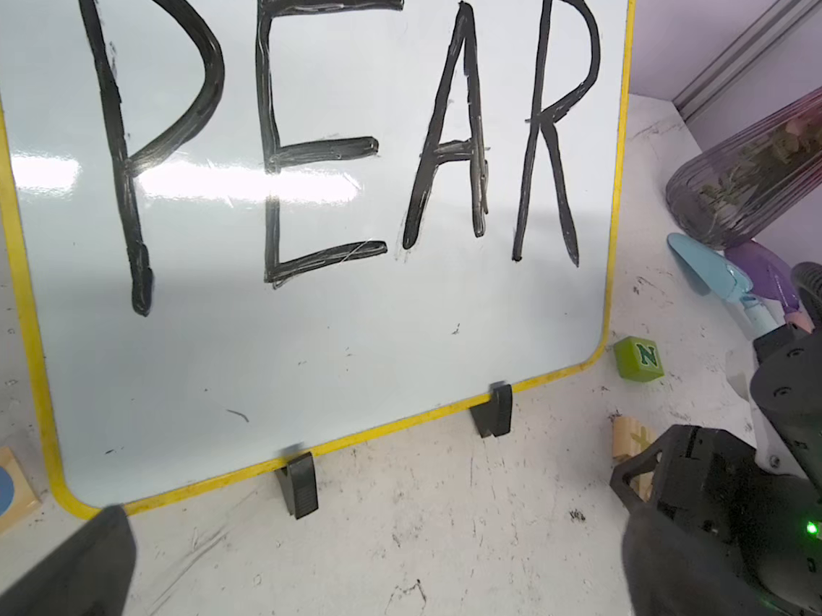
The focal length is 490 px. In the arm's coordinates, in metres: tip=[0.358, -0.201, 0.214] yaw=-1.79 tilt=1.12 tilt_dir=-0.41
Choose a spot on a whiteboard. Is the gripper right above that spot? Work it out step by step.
Whiteboard: pixel (303, 132)
Where the gripper would land: (241, 593)
Error right in the picture ≈ -0.017 m (measured parallel to the ground, though from here the point appears right of the landing spot)
Error up in the picture ≈ 0.168 m
Picture right, in the arm's axes = (cos(yaw), sin(yaw)) = (cos(-1.79), sin(-1.79)) = (-0.217, -0.976)
Picture up, in the arm's axes = (-sin(yaw), cos(yaw)) = (0.976, -0.217)
Move = error right * picture right + error up * picture up = -0.017 * (-0.217, -0.976) + 0.168 * (0.976, -0.217) = (0.168, -0.020) m
New position = tip + move = (0.358, -0.201) + (0.168, -0.020) = (0.526, -0.221) m
Length of the move = sqrt(0.168^2 + (-0.020)^2) = 0.169 m
Lined up (within 0.02 m)? 0.169 >= 0.02, so no
